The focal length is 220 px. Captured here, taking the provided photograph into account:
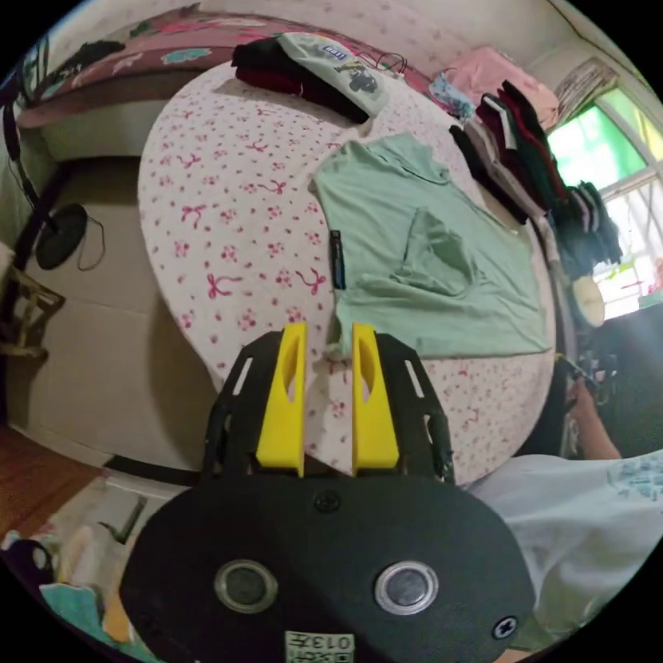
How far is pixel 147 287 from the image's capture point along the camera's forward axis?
34.23 inches

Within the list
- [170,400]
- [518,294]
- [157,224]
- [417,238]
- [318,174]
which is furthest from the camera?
[170,400]

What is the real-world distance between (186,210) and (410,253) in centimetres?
30.9

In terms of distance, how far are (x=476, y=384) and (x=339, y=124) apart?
55.7 cm

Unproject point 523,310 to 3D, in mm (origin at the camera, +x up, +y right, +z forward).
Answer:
(55, 538, 487)

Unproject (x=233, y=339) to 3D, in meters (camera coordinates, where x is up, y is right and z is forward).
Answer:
(-0.008, -0.095, 0.204)

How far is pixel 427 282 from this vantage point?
31.3 centimetres

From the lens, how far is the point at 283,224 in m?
0.246

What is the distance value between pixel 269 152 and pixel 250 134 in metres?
0.054

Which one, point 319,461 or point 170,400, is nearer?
point 319,461

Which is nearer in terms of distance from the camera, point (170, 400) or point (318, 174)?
point (318, 174)

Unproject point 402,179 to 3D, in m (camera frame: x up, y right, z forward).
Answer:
(0.288, 0.136, 0.355)

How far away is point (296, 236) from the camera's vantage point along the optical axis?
0.250 metres

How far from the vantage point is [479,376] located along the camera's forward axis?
1.144ft

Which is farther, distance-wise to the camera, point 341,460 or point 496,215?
point 496,215

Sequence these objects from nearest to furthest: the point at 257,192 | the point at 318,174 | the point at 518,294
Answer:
the point at 257,192 → the point at 318,174 → the point at 518,294

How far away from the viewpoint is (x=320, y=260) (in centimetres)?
25.7

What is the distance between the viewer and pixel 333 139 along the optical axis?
31.2cm

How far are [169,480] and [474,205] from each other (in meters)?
1.475

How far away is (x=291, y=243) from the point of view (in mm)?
246

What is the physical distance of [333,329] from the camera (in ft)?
0.814

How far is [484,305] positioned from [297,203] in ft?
1.283

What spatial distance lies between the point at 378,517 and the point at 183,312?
0.221 metres
